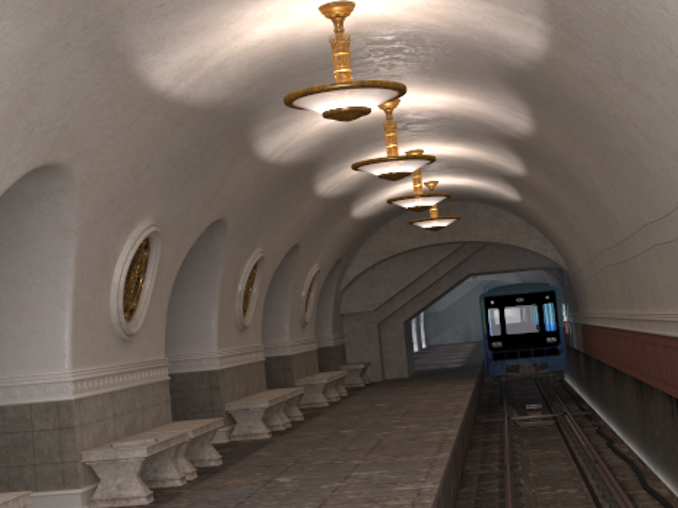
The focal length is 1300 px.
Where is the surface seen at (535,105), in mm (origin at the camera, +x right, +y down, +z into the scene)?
(2062, -1558, 13632)

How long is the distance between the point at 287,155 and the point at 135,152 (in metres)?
4.98

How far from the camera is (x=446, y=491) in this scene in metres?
11.9

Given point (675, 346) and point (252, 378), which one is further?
point (252, 378)

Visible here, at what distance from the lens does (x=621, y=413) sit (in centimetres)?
2257

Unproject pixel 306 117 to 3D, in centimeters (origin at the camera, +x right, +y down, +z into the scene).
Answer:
(-38, -157, 1491)

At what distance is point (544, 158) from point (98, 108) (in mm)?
8543

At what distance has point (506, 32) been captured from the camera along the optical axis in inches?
424

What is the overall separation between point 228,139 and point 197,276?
12.9 ft

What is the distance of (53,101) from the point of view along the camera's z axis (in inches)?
361

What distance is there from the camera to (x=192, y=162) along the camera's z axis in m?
13.2

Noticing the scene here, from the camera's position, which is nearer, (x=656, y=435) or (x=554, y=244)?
(x=656, y=435)

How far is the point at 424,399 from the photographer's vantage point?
22715mm

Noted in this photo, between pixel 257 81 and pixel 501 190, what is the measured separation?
43.1ft

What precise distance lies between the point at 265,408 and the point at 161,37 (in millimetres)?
8483

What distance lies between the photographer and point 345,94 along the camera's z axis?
33.3ft

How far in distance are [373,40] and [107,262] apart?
3.24 m

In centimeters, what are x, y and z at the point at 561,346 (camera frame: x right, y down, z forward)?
(593, 247, 3463)

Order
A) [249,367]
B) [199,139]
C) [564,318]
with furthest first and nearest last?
[564,318]
[249,367]
[199,139]

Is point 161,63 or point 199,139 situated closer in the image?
point 161,63

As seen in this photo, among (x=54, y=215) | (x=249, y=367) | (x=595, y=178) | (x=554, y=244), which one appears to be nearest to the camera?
(x=54, y=215)

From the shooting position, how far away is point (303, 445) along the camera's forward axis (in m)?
15.7

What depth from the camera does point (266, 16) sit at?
10442 mm
